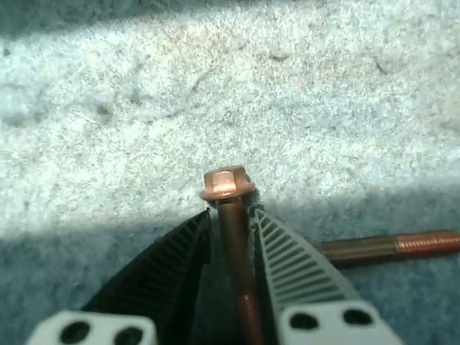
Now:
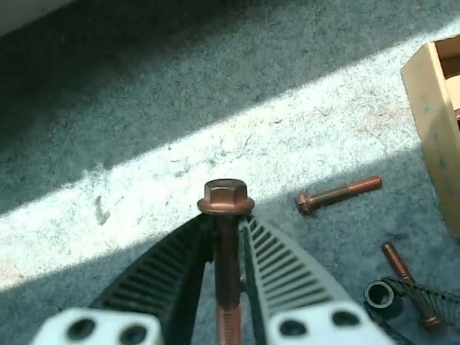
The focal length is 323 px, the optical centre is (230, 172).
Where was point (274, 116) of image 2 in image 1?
[273, 41]
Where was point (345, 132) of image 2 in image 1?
[414, 121]
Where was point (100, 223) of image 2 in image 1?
out of view
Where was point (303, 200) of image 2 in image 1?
hidden
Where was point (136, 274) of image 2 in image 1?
on the gripper
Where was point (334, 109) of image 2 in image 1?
[405, 64]
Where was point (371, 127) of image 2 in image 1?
out of view
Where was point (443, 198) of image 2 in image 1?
out of view
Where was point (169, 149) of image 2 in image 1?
[6, 53]
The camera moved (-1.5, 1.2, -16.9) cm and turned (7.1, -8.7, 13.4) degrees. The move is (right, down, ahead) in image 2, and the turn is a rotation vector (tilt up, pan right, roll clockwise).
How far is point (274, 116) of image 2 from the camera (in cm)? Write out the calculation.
Same point in image 1: (273, 41)
Lens distortion: small
With the camera's turn undone = (273, 41) rotated by (-7.1, 8.7, -13.4) degrees = (294, 71)
Disparity in y = 71 − 116 = -45 px
Pixels from centre = 71 − 172 = -101 px
Depth = (focal length × move down − pixels from centre × move ahead) / disparity = (323 × 1.2 − (-101) × (-16.9)) / (-45) = (387.6 − 1706.9) / (-45) = -1319.3 / (-45) = 29.3 cm
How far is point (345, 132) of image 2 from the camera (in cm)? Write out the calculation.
Same point in image 1: (414, 121)
Lens distortion: small
With the camera's turn undone = (414, 121) rotated by (-7.1, 8.7, -13.4) degrees = (466, 108)
Disparity in x = 466 − 345 = 121 px
Pixels from centre = 466 − 230 = 236 px
Depth = (focal length × move right − pixels from centre × move ahead) / disparity = (323 × (-1.5) − 236 × (-16.9)) / 121 = (-484.5 − (-3988.4)) / 121 = 3503.9 / 121 = 29.0 cm
